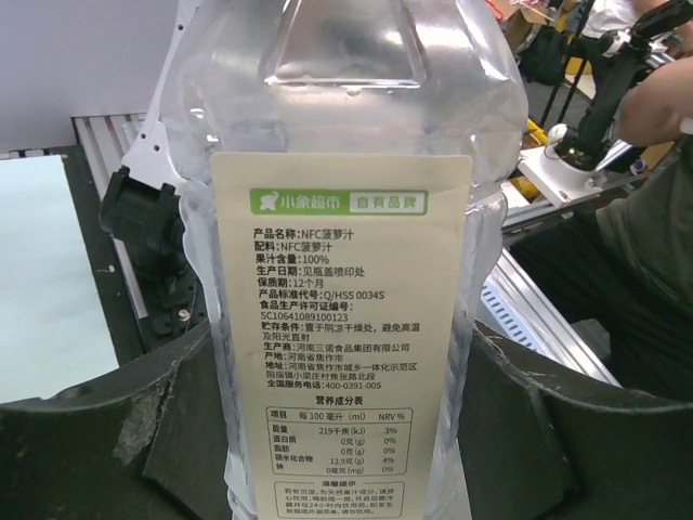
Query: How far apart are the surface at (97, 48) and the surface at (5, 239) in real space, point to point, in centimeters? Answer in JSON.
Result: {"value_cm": 29.6}
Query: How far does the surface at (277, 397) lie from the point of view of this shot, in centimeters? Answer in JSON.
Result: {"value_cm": 10.2}
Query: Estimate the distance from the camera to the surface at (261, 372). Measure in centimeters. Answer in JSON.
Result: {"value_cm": 9.9}
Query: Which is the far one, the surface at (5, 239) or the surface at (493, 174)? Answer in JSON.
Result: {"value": "surface at (5, 239)"}
